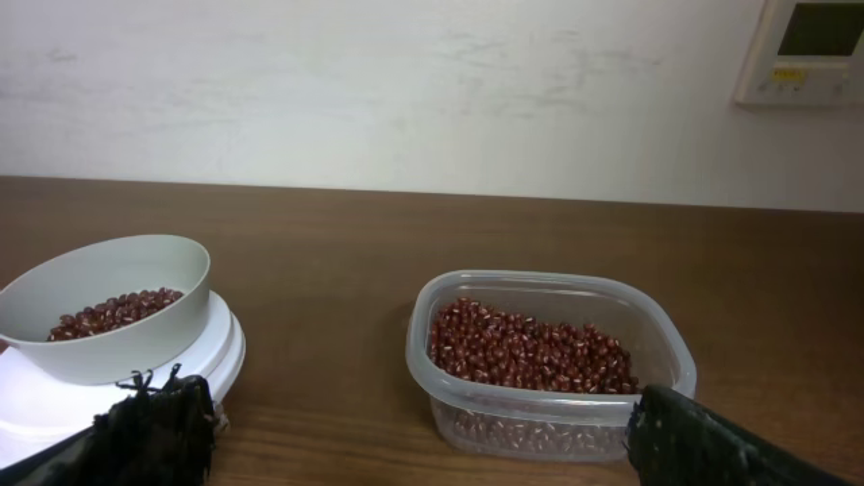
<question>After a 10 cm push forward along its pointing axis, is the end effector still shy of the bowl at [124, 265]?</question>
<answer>yes</answer>
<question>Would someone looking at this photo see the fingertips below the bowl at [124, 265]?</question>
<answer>Yes.</answer>
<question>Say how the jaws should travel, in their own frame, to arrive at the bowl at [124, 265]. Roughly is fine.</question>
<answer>It's 23 cm to the left, 8 cm down and 22 cm forward in the gripper's frame.</answer>
